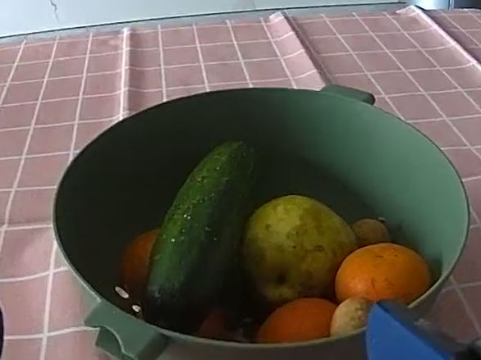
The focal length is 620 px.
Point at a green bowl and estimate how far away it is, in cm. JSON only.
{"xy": [409, 147], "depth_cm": 31.4}
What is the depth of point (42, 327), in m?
0.319
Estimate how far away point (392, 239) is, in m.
0.328
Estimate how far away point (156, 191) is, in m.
0.359
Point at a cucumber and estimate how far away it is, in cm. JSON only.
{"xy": [200, 233], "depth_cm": 27.0}
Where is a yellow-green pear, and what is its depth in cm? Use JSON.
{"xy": [295, 245], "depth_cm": 28.1}
